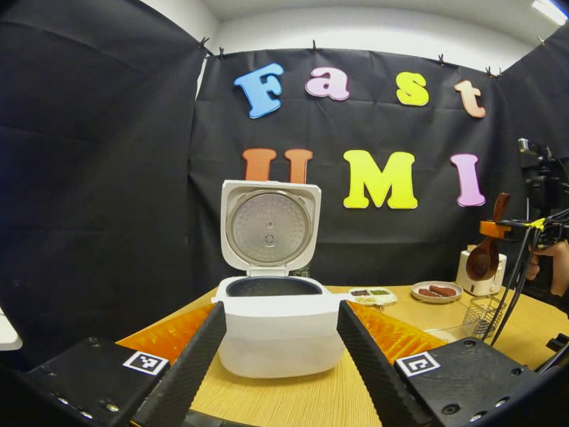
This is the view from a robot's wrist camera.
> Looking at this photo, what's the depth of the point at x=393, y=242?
~0.976 m
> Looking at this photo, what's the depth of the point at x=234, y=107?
~1.072 m
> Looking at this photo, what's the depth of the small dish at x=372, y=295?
~0.721 m
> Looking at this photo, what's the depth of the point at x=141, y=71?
~0.692 m
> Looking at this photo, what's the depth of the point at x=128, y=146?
~0.725 m
